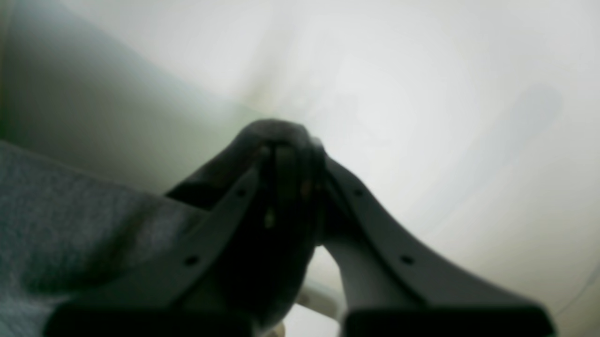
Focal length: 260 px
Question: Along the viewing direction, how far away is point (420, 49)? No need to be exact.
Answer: around 0.38 m

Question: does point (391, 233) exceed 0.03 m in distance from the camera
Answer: yes

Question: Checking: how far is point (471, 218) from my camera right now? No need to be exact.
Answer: around 0.53 m

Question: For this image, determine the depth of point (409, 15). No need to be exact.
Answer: around 0.36 m

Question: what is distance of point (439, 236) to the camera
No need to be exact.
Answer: around 0.56 m

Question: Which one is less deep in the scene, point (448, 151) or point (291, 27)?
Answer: point (291, 27)

